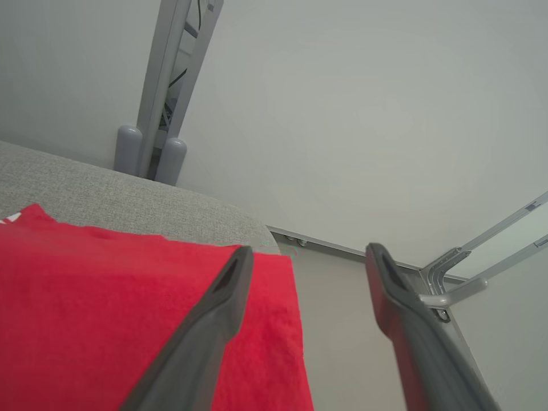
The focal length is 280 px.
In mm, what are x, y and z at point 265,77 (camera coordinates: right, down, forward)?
(-13, -214, 495)

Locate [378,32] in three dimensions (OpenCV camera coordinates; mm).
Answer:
(163, -270, 442)

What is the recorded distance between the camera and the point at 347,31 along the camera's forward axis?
440 millimetres

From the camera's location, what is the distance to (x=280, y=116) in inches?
21.16

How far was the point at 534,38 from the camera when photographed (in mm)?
442

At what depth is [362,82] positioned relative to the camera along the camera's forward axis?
0.494 meters

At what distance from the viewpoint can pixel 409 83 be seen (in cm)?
49.6

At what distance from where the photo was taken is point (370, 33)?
44.3 centimetres

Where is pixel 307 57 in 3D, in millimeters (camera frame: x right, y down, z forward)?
(54, -236, 465)

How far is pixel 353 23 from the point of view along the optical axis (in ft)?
1.422

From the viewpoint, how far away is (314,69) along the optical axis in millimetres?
479

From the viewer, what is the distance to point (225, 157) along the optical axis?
2.001ft
